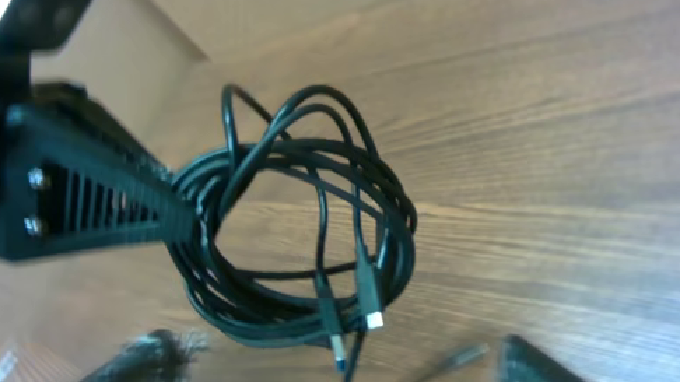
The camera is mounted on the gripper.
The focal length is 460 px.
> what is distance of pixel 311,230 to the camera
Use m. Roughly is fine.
0.54
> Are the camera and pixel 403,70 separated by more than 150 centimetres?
no
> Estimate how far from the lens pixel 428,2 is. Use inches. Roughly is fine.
26
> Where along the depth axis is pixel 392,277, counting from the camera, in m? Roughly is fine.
0.21
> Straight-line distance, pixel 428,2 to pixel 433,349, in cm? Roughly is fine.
49
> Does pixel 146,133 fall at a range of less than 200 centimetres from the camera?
yes
